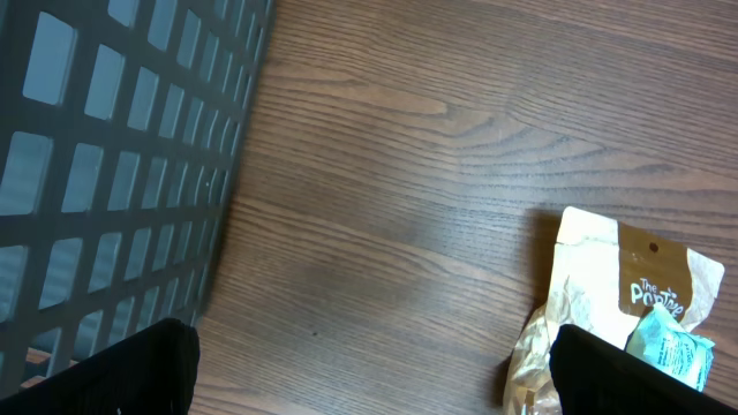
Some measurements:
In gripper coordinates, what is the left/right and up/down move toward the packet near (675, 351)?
Right by 19.5 cm and down by 11.3 cm.

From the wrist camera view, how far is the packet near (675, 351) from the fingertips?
24.7 cm.

